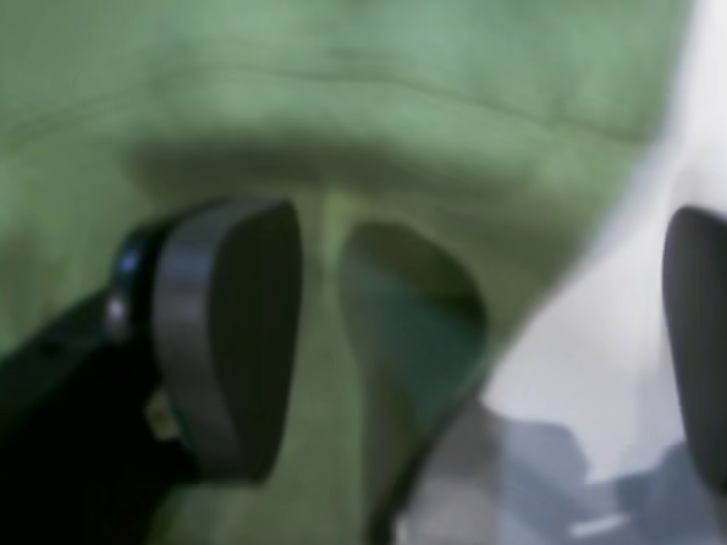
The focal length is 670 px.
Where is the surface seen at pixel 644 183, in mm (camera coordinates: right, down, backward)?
(55, -17, -124)

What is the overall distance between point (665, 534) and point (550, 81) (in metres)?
0.098

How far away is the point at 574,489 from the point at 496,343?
0.037m

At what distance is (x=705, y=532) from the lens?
129 mm

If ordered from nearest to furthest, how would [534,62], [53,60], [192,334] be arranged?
[192,334] < [534,62] < [53,60]

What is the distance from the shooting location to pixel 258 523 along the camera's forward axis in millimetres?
172

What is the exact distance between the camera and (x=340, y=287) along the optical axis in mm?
157

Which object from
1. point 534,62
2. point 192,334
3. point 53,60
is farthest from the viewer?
point 53,60

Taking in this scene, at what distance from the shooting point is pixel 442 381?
0.500 feet

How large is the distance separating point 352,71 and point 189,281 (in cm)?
7.9

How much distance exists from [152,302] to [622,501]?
108mm

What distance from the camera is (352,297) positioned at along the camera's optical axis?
0.157 metres

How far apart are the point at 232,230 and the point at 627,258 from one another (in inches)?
3.17

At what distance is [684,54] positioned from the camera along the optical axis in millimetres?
117

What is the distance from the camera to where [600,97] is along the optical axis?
12.3 cm

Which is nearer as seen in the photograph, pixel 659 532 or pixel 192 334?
pixel 192 334

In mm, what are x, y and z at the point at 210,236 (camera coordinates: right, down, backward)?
(-18, -4, -84)

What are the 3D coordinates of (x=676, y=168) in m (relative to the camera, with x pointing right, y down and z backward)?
(0.060, -0.020, -0.121)

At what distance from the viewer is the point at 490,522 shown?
0.155 m

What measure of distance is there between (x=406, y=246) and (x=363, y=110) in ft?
0.099

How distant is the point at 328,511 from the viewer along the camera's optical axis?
0.167 meters

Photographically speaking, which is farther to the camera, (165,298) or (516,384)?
(516,384)
